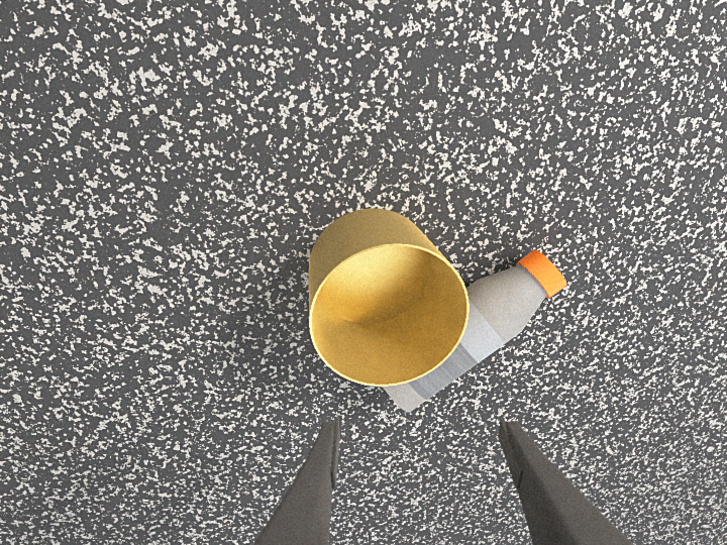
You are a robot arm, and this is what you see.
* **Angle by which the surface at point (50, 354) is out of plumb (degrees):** 90
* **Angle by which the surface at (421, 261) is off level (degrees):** 0
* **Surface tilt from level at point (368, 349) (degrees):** 90
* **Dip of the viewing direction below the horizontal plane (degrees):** 66
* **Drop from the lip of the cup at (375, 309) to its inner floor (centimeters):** 6.5
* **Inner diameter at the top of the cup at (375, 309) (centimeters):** 8.0
